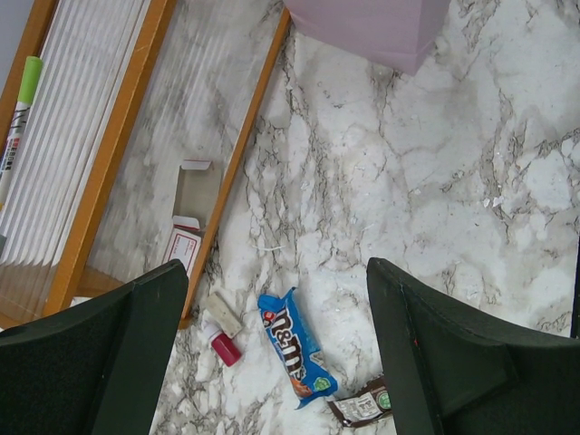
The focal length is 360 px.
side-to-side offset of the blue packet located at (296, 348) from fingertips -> Looks like 1.1 cm to the right.
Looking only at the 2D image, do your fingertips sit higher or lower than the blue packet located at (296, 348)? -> In the 2D image, the fingertips appear higher than the blue packet located at (296, 348).
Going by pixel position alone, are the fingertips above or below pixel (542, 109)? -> In the photo, the fingertips are below pixel (542, 109).
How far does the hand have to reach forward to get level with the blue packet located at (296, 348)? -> Around 4.9 cm to go.
